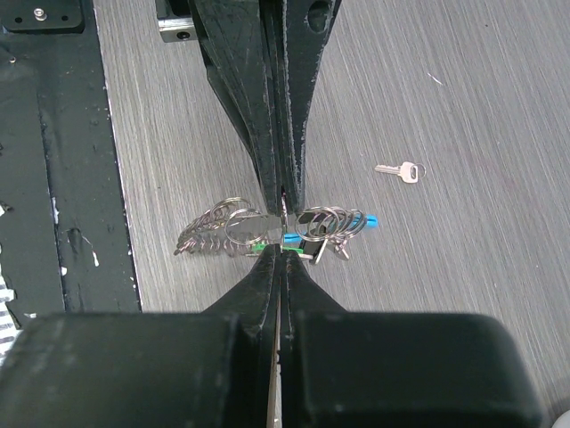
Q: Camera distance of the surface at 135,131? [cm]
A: roughly 34.1 centimetres
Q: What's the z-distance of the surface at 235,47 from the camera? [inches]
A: roughly 4.4 inches
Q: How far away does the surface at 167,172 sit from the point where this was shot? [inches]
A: roughly 13.4 inches
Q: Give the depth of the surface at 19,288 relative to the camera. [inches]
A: roughly 11.6 inches
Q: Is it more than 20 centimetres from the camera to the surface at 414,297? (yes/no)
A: yes
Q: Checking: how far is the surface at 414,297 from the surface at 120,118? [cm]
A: roughly 35.1 centimetres
